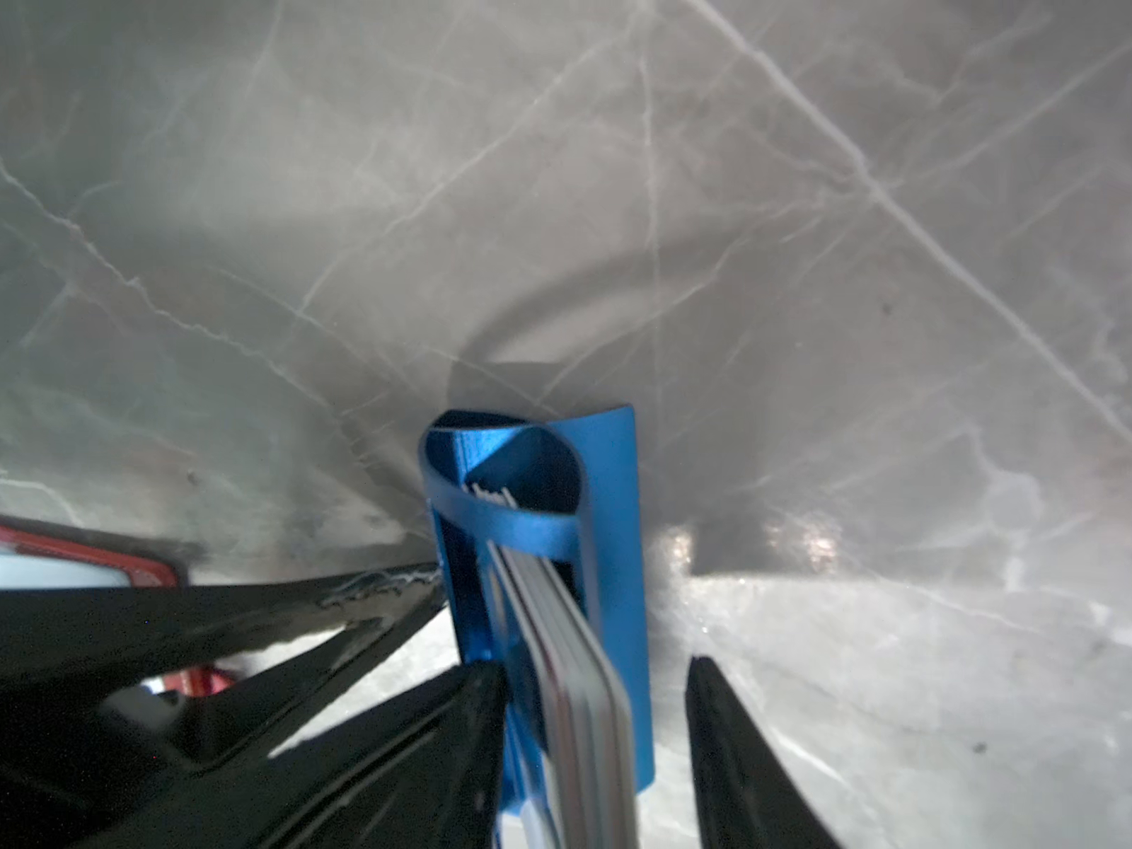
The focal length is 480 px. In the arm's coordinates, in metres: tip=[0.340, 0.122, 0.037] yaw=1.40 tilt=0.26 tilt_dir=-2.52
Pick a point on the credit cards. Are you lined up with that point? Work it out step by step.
Credit cards: at (575, 706)
Going straight down, the gripper lands at: (586, 685)
Offset right in the picture ≈ 0.002 m
Offset up in the picture ≈ 0.018 m (measured parallel to the ground, though from here the point appears below the landing spot)
Picture right, in the arm's axes = (cos(yaw), sin(yaw)) = (cos(1.40), sin(1.40)) = (0.170, 0.985)
Picture up, in the arm's axes = (-sin(yaw), cos(yaw)) = (-0.985, 0.170)
Move = offset right × picture right + offset up × picture up = 0.002 × (0.170, 0.985) + 0.018 × (-0.985, 0.170) = (-0.017, 0.005) m
New position = tip + move = (0.340, 0.122) + (-0.017, 0.005) = (0.323, 0.127) m
Length of the move = √((-0.017)² + 0.005²) = 0.018 m
Lined up (within 0.02 m)? 0.018 < 0.02, so yes
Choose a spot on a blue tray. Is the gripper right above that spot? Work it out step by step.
Blue tray: at (612, 499)
Going straight down, the gripper lands at: (586, 685)
Offset right in the picture ≈ 0.001 m
Offset up in the picture ≈ 0.028 m
Picture right, in the arm's axes = (cos(yaw), sin(yaw)) = (cos(1.40), sin(1.40)) = (0.170, 0.985)
Picture up, in the arm's axes = (-sin(yaw), cos(yaw)) = (-0.985, 0.170)
Move = offset right × picture right + offset up × picture up = 0.001 × (0.170, 0.985) + 0.028 × (-0.985, 0.170) = (-0.027, 0.006) m
New position = tip + move = (0.340, 0.122) + (-0.027, 0.006) = (0.313, 0.128) m
Length of the move = √((-0.027)² + 0.006²) = 0.028 m
Lined up (within 0.02 m)? 0.028 ≥ 0.02, so no
